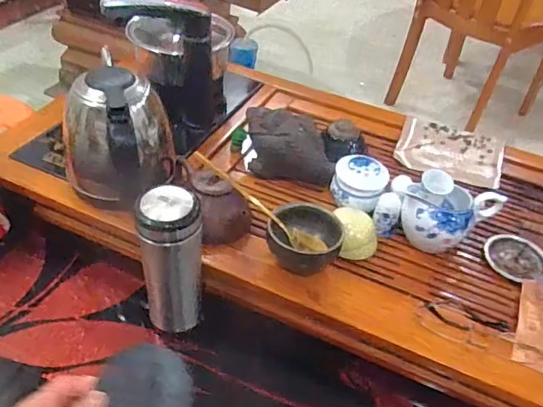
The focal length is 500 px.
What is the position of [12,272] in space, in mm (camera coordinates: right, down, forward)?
(-321, 86, 618)

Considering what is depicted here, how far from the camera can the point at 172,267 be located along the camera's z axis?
50.1 cm

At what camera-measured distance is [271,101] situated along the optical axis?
32.29 inches

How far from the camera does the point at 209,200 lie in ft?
1.848

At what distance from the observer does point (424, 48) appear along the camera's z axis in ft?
6.366

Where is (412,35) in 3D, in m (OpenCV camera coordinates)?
(0.467, -0.555, 1.646)

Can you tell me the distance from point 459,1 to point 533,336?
1231 mm

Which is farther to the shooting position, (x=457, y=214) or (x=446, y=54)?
(x=446, y=54)

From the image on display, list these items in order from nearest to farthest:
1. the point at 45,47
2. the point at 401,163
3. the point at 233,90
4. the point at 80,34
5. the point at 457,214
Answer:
the point at 457,214 → the point at 401,163 → the point at 233,90 → the point at 80,34 → the point at 45,47

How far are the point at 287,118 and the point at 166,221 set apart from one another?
0.864 ft

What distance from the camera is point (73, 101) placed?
551mm

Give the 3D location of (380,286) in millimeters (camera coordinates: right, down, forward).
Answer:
(122, 93, 551)

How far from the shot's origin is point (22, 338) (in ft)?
1.797

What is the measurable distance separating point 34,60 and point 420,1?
1490mm

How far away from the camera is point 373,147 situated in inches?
28.80

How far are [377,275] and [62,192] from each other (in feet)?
1.423

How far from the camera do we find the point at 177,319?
1.814ft

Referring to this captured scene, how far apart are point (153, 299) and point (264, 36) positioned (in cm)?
141.2

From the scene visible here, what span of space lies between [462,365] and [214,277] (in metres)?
0.276

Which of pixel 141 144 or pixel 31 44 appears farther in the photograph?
pixel 31 44

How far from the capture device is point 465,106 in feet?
5.540

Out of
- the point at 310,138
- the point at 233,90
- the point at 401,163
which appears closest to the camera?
the point at 310,138

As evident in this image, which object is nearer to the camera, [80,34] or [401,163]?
[401,163]
